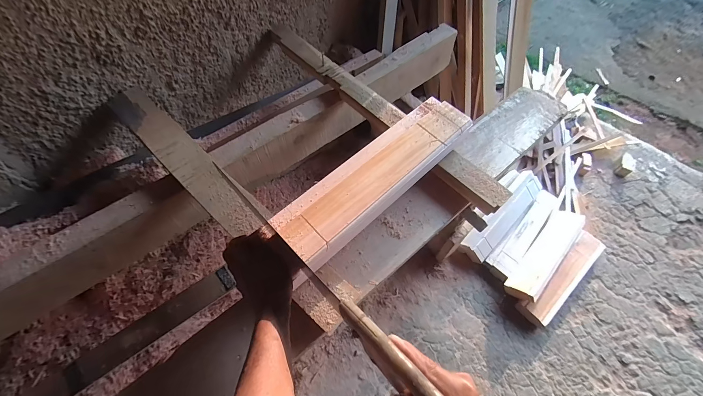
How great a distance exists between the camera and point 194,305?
61.6 cm

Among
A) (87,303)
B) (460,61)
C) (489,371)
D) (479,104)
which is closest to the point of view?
(87,303)

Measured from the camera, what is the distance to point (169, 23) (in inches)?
27.27

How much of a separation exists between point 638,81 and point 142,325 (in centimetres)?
298.4

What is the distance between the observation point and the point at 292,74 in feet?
3.398

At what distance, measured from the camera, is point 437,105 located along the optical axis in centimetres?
62.7

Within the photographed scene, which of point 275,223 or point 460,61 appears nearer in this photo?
point 275,223

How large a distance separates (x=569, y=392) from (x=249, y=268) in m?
1.220

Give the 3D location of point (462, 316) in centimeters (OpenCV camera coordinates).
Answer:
(43.6, 46.3, 116.1)

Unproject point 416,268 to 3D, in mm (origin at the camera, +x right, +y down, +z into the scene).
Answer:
(274, 297, 1251)

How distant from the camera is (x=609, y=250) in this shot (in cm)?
130.9

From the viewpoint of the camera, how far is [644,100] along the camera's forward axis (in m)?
1.947

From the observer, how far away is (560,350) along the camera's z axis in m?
1.095

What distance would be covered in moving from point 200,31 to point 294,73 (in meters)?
0.340

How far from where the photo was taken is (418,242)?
22.81 inches

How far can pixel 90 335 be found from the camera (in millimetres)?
904

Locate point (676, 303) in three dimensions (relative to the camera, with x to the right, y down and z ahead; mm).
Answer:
(1313, 426, 1197)

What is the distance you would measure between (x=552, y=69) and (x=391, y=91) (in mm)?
1557

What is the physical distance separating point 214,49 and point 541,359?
4.849 ft

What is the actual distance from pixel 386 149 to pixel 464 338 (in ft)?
2.971

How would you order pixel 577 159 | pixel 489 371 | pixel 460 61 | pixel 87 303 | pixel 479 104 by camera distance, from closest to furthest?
pixel 87 303 → pixel 489 371 → pixel 460 61 → pixel 479 104 → pixel 577 159

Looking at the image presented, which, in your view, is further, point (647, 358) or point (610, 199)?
point (610, 199)

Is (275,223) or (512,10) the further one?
(512,10)
